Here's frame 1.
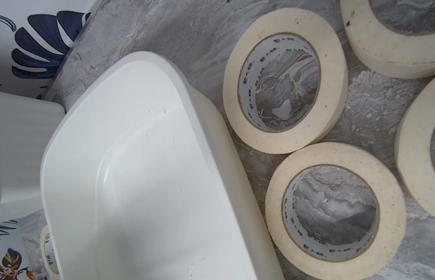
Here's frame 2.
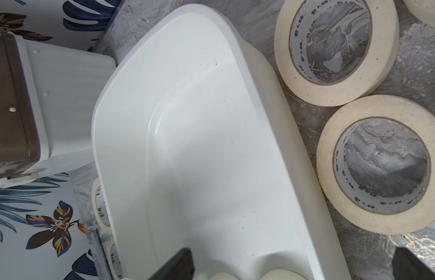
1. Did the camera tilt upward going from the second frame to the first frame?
yes
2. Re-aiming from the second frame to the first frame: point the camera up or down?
up
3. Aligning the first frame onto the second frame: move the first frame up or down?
up
